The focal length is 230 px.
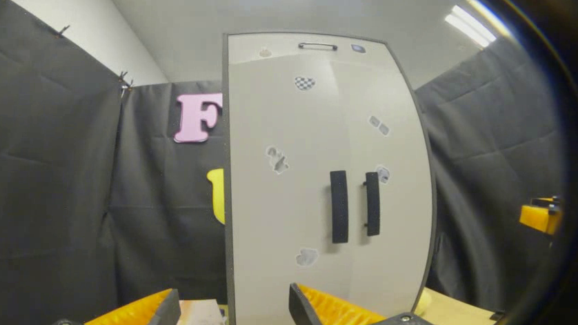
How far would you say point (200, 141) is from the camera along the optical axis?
1084 mm

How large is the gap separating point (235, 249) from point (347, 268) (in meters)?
0.247

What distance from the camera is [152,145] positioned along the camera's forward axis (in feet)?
3.244

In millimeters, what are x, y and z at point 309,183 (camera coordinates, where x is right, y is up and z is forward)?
(43, -49, 450)

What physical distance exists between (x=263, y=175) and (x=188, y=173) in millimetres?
712

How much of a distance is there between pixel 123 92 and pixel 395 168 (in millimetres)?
1461

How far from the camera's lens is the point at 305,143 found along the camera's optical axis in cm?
47.2

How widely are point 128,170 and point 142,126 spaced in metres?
0.296

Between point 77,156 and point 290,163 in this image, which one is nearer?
point 290,163

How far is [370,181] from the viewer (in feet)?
1.357

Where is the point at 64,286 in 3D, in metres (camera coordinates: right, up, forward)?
(-0.816, -0.545, 0.368)

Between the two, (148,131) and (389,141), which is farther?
(148,131)

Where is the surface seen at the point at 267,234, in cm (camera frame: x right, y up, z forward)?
(-3.8, -16.5, 42.7)

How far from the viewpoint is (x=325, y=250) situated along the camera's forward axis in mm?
417

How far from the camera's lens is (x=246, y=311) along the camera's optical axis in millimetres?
385

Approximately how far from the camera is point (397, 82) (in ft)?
1.796

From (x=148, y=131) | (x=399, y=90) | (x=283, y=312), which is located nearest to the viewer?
(x=283, y=312)

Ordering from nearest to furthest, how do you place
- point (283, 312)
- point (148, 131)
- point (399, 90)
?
point (283, 312)
point (399, 90)
point (148, 131)

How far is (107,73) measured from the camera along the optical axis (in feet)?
2.934

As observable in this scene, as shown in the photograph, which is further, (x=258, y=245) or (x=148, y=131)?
(x=148, y=131)

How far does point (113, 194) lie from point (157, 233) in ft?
1.076

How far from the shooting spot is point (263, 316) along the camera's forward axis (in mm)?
381

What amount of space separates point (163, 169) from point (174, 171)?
0.199 ft
